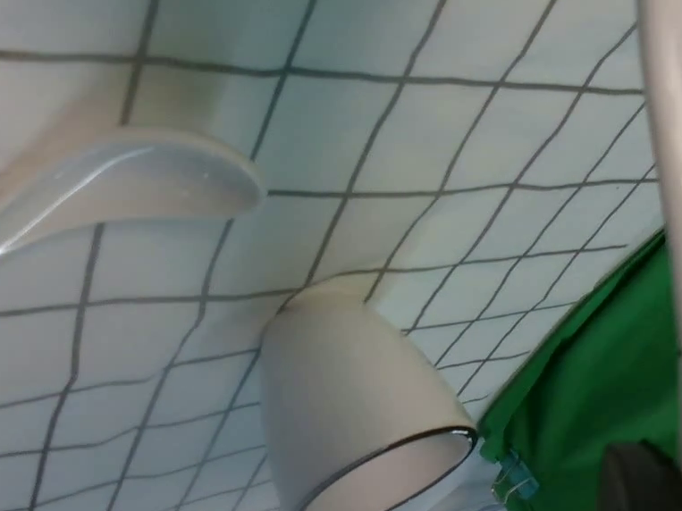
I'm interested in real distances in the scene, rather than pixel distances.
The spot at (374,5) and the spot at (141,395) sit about 18.8 cm from each other.
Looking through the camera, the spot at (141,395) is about 33.2 cm away.
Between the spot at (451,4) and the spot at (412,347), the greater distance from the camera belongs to the spot at (412,347).
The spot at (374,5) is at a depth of 22.2 cm.
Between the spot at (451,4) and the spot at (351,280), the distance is 12.7 cm.
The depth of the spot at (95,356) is 29.8 cm.
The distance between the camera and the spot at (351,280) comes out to 32.6 cm.
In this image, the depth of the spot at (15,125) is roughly 20.8 cm.
